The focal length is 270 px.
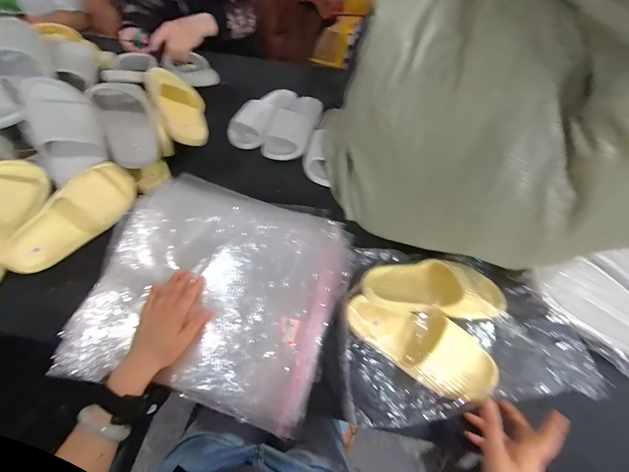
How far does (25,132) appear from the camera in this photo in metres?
0.521

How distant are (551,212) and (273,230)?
40.7cm

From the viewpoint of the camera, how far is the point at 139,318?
0.456 meters

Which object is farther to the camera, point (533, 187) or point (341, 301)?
point (341, 301)

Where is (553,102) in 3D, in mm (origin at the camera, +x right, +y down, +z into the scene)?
(258, -144, 294)

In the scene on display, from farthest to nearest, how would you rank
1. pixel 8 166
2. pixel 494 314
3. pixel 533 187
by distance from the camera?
1. pixel 8 166
2. pixel 494 314
3. pixel 533 187

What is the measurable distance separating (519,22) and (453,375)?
0.469 meters

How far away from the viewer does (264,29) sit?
4.281ft

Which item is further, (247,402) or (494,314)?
(494,314)

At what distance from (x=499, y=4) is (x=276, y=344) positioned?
54.8cm

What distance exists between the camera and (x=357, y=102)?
493mm

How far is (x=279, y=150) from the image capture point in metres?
0.706

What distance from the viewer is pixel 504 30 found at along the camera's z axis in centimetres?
33.7

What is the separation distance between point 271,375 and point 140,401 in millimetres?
204

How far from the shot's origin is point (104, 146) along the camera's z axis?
21.38 inches

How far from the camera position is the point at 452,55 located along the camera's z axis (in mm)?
372

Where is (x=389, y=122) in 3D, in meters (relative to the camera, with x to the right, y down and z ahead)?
(0.117, -0.177, 0.425)

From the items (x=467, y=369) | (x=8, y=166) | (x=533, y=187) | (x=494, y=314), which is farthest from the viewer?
(x=8, y=166)

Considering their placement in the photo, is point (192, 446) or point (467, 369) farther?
point (192, 446)

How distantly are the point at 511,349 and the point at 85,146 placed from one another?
2.714 feet

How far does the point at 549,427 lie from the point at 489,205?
1.000 feet

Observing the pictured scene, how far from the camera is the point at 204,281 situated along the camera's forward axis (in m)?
0.484

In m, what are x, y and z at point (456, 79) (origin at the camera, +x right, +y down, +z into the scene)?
(0.190, -0.209, 0.363)
